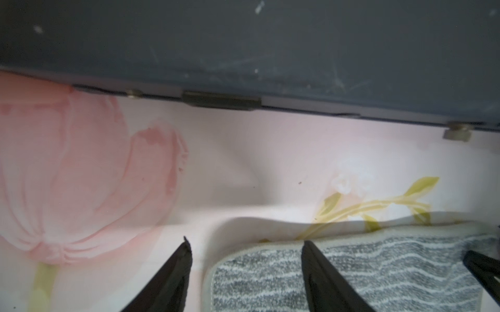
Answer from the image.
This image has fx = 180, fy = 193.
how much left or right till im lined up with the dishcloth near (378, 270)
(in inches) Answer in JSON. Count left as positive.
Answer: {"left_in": -4.2}
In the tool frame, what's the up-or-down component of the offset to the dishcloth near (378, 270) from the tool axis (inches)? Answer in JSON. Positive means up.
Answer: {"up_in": -2.2}
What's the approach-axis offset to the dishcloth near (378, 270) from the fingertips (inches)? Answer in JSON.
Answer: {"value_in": 0.9}
